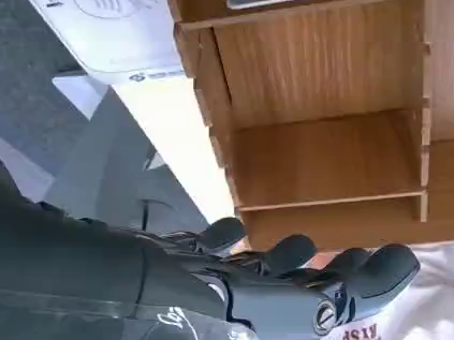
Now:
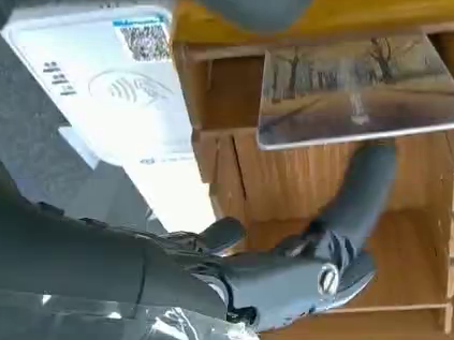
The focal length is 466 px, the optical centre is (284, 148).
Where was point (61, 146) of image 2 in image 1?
[56, 99]
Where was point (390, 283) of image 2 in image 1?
[368, 174]
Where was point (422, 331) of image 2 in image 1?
[399, 222]
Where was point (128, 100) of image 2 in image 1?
[112, 9]
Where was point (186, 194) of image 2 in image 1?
[179, 116]
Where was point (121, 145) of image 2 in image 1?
[110, 60]
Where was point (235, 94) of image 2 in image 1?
out of view
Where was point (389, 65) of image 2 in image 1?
out of view
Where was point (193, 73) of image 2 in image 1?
out of view
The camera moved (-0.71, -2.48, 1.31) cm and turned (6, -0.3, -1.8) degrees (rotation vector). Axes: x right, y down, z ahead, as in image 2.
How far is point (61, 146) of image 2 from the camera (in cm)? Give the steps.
Same point in image 1: (56, 99)
Lens distortion: small
Corrected for the turn = (56, 99) rotated by (-6, 0.3, 1.8) degrees = (61, 141)
Shift in y = 141 - 146 = -5 px, too small to triangulate
Estimated depth ≈ 157.9 cm
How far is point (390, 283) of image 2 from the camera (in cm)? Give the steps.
Same point in image 1: (368, 174)
Lens distortion: small
Corrected for the turn = (368, 174) rotated by (-6, 0.3, 1.8) degrees = (370, 226)
Shift in y = 226 - 283 = -57 px
Pixels from centre = 226 - 148 = 78 px
Depth = (focal length * move down - pixels from centre * move ahead) / shift = (466 * (-2.48) - 78 * 1.31) / (-57) = (-1155.68 - 102.18) / (-57) = -1257.86 / (-57) = 22.1 cm
